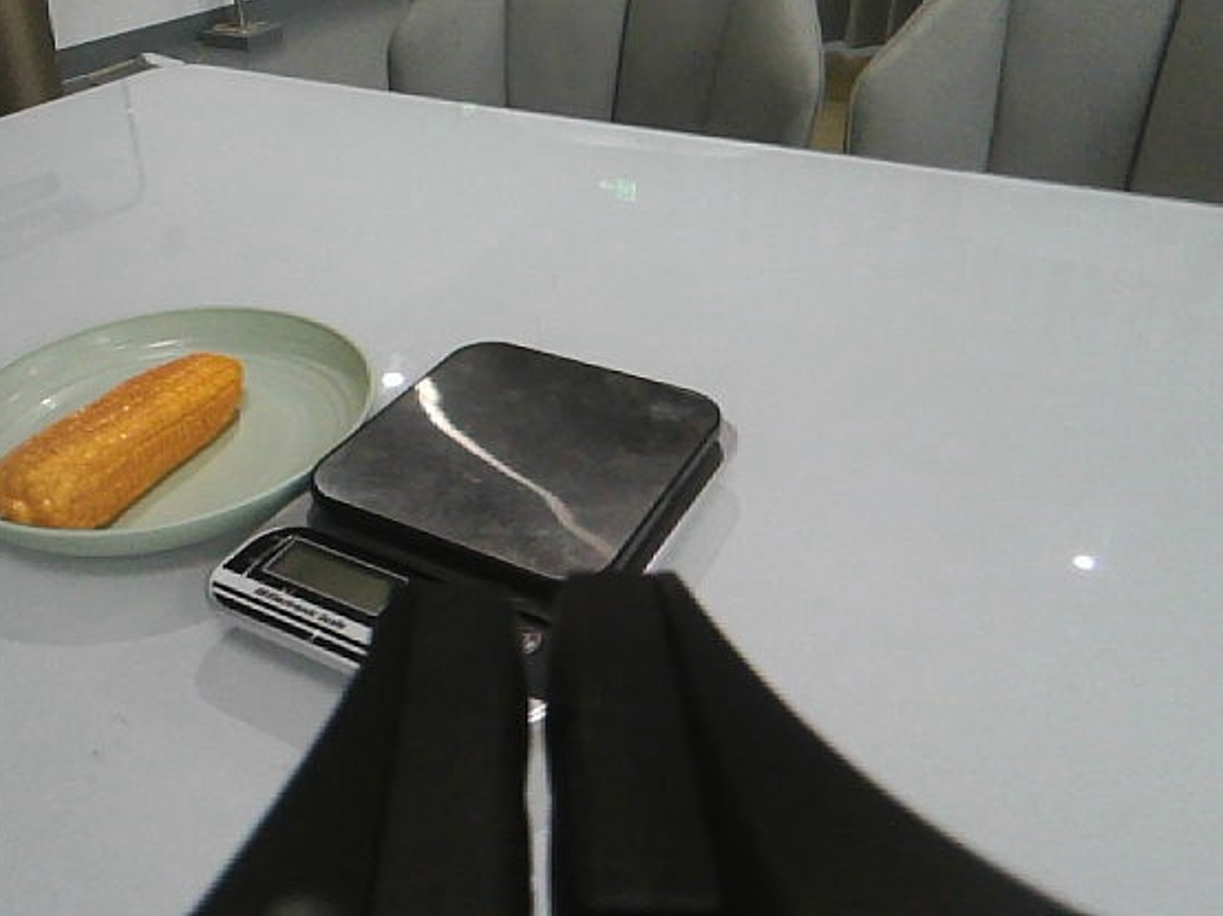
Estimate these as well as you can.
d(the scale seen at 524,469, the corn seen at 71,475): 18.4 cm
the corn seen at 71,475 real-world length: 12.4 cm
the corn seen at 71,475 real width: 4.5 cm
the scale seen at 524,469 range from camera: 44.0 cm
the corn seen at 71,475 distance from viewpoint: 44.5 cm
